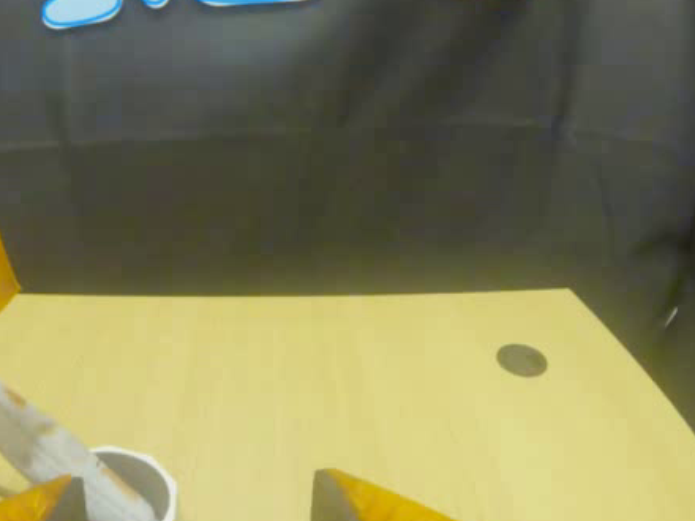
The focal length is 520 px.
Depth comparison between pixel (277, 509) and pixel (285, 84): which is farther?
Comparing how far pixel (277, 509) and pixel (285, 84) are from the camera, the farther is pixel (285, 84).
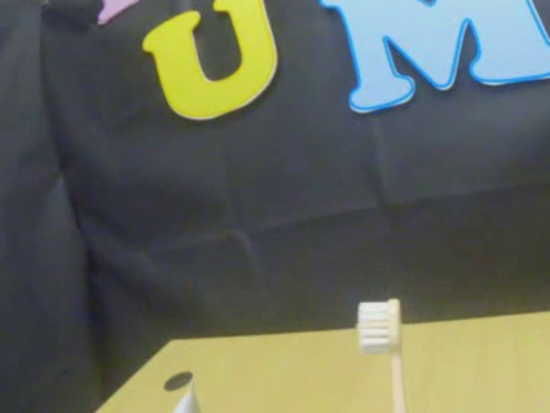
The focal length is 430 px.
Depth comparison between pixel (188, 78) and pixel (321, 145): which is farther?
Comparing how far pixel (188, 78) and pixel (321, 145) are from the camera, the farther is pixel (188, 78).
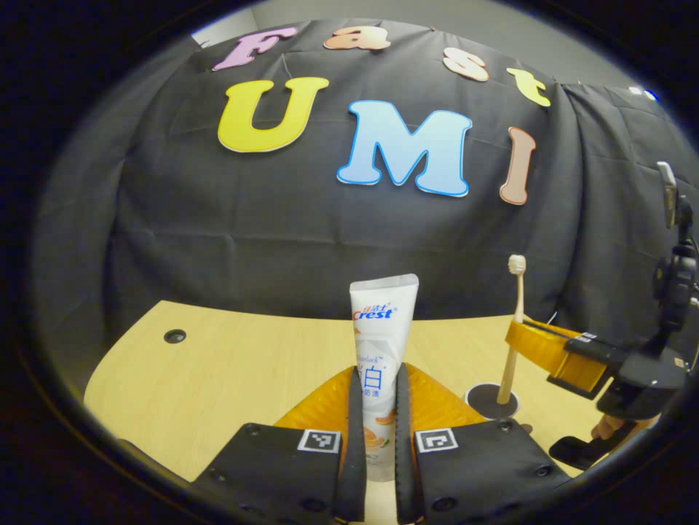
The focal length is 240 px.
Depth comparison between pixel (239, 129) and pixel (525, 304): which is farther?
Comparing how far pixel (239, 129) and pixel (525, 304) are from the camera, the farther is pixel (525, 304).
